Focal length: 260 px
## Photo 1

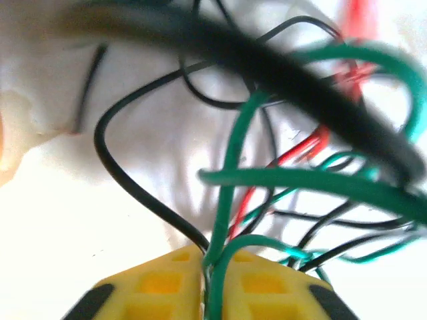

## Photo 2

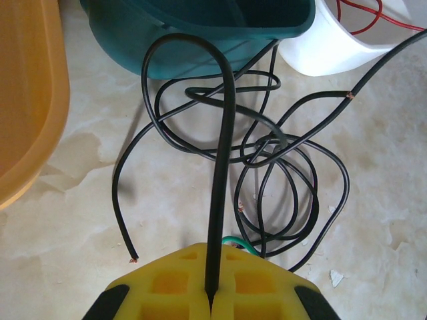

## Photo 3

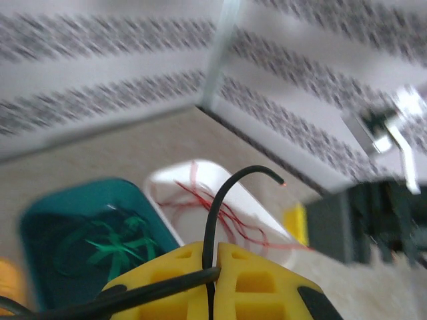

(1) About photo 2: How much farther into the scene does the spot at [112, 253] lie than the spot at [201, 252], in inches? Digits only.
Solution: 2.5
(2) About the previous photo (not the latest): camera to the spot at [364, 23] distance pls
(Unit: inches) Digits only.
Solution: 12.2
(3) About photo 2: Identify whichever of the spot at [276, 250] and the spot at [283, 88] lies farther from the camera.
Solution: spot at [283, 88]
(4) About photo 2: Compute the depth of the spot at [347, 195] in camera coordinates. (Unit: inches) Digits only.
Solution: 9.6
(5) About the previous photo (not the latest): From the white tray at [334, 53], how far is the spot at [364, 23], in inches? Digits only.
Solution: 5.4
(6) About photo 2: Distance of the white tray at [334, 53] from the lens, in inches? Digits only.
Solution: 8.8
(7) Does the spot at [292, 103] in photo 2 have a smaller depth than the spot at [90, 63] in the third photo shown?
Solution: Yep.
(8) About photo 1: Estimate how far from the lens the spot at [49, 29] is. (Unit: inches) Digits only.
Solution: 4.0
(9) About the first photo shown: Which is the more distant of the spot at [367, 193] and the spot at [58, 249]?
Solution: spot at [58, 249]
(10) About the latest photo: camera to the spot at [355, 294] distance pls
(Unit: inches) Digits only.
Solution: 16.9
